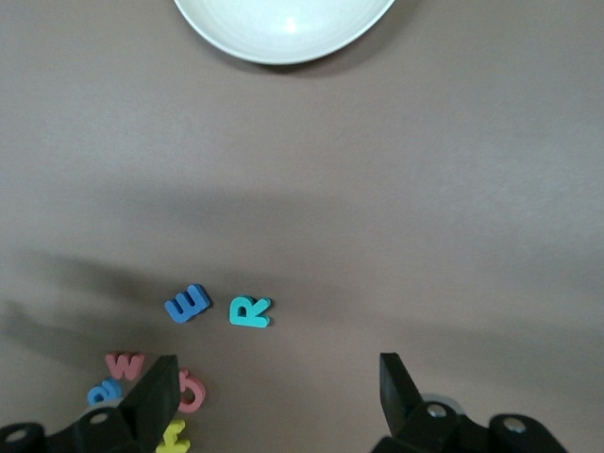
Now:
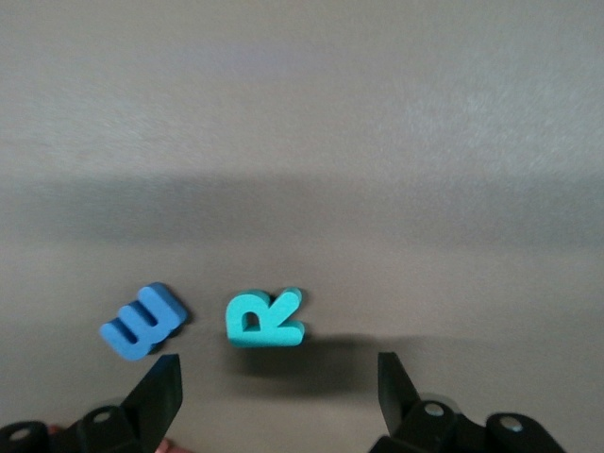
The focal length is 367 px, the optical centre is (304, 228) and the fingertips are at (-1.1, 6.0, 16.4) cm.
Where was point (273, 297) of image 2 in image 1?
[255, 300]
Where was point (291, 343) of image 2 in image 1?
[260, 326]
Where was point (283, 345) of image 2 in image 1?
[256, 327]
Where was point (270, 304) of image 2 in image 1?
[253, 304]
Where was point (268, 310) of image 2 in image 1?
[251, 307]
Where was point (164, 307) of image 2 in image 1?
[199, 296]
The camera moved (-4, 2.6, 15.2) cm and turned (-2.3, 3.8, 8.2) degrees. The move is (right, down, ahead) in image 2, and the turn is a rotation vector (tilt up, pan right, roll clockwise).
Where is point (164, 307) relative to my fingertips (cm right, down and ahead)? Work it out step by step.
Same point in image 1: (199, 296)
Lens distortion: small, but the point shifts too little to triangulate reliably
Depth ~ 16.7 cm
Right of the camera = (x - centre x) * depth / focal length = (164 - 304) * 16.7 / 367 = -6.4 cm
Down from the camera = (y - centre y) * depth / focal length = (307 - 228) * 16.7 / 367 = 3.6 cm
Offset = (right, down, depth) - fingertips = (-6.4, 3.6, 16.7) - (-1.1, 6.0, 16.4) = (-5.3, -2.4, 0.3) cm
Between the fingers? no
